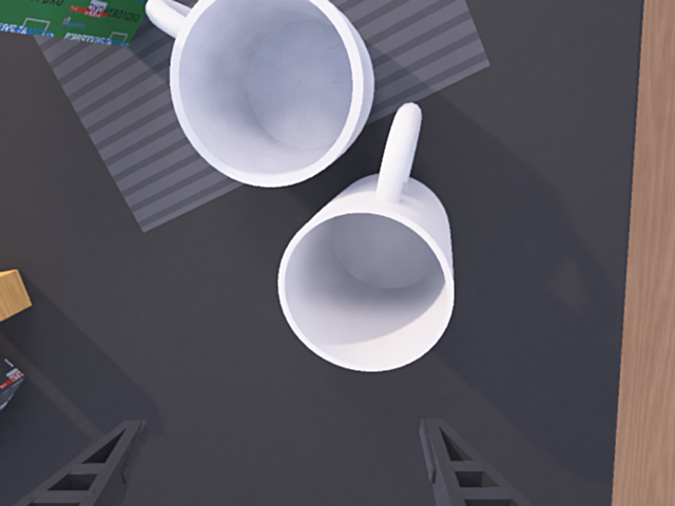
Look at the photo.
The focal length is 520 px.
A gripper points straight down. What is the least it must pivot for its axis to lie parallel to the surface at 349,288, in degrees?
1
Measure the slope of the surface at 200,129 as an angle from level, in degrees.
89
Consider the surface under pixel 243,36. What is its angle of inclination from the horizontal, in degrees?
84
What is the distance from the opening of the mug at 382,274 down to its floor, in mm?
88
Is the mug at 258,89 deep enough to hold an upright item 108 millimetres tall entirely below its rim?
No.
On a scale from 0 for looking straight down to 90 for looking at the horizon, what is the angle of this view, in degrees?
21
